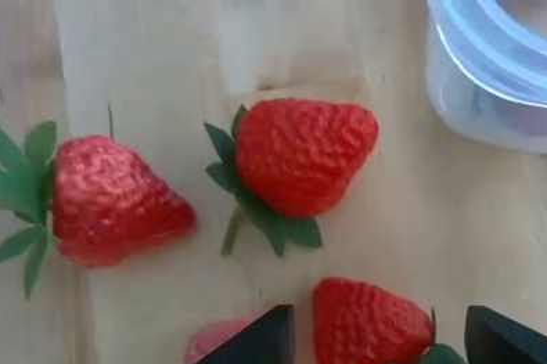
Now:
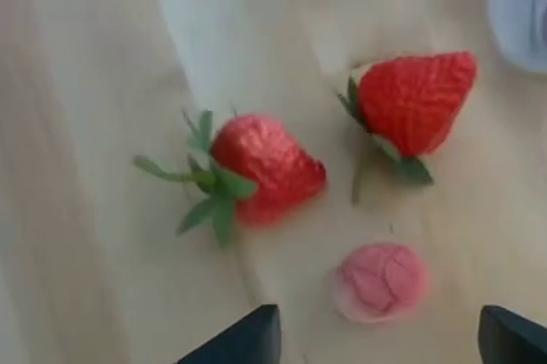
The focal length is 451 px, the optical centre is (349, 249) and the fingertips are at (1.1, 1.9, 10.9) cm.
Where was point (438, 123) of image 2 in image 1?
[320, 190]
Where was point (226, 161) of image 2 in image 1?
[50, 190]
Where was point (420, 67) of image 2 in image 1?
[304, 119]
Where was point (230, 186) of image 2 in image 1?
[48, 221]
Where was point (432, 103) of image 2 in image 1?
[312, 166]
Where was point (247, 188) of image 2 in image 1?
[63, 230]
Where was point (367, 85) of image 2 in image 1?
[244, 126]
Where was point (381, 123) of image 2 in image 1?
[250, 177]
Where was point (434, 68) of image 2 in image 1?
[320, 124]
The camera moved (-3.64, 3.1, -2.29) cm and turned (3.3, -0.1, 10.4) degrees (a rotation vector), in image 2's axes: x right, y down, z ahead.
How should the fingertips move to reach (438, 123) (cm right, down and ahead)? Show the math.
In image 1: (320, 190)
Lens distortion: small
Corrected for the turn = (320, 190) rotated by (-3.3, 0.1, -10.4) degrees = (313, 222)
Parallax in x = 313 - 438 = -125 px
Pixels from centre = 313 - 349 = -36 px
Depth = (focal length * move right - pixels from centre * move ahead) / parallax = (451 * (-3.64) - (-36) * (-2.29)) / (-125) = (-1641.64 - 82.44) / (-125) = -1724.08 / (-125) = 13.8 cm
Right of the camera = (x - centre x) * depth / focal length = (438 - 349) * 13.8 / 451 = 2.7 cm
Down from the camera = (y - centre y) * depth / focal length = (123 - 249) * 13.8 / 451 = -3.9 cm
From the fingertips = (right, down, depth) - fingertips = (2.7, -3.9, 13.8) - (1.1, 1.9, 10.9) = (1.6, -5.8, 2.9) cm
Between the fingers? no
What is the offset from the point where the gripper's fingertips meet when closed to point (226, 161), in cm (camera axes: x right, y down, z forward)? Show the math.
In image 1: (50, 190)
Lens distortion: small
Corrected for the turn = (50, 190) rotated by (-3.3, 0.1, -10.4) degrees = (48, 271)
Parallax in x = 48 - 226 = -178 px
Pixels from centre = 48 - 349 = -301 px
Depth = (focal length * move right - pixels from centre * move ahead) / parallax = (451 * (-3.64) - (-301) * (-2.29)) / (-178) = (-1641.64 - 689.29) / (-178) = -2330.93 / (-178) = 13.1 cm
Right of the camera = (x - centre x) * depth / focal length = (226 - 349) * 13.1 / 451 = -3.6 cm
Down from the camera = (y - centre y) * depth / focal length = (161 - 249) * 13.1 / 451 = -2.6 cm
From the fingertips = (right, down, depth) - fingertips = (-3.6, -2.6, 13.1) - (1.1, 1.9, 10.9) = (-4.7, -4.5, 2.2) cm
Between the fingers? no
